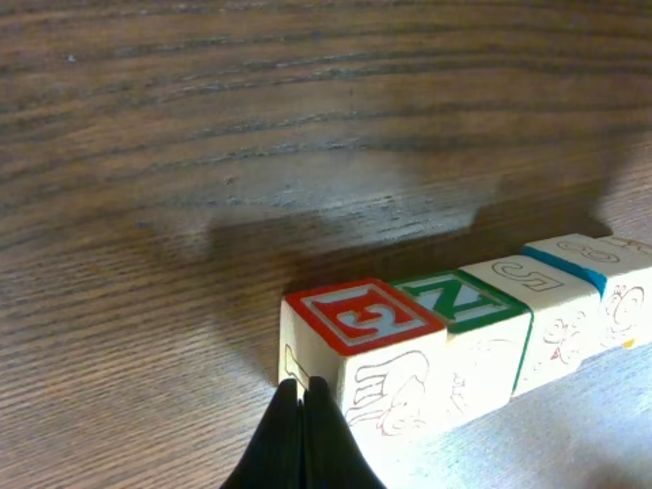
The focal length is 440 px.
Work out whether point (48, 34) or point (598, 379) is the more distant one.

Point (598, 379) is deeper.

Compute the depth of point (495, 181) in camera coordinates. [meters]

0.138m or so.

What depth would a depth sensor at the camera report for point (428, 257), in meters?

Somewhere near 0.134m.

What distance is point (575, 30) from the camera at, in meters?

About 0.133m.

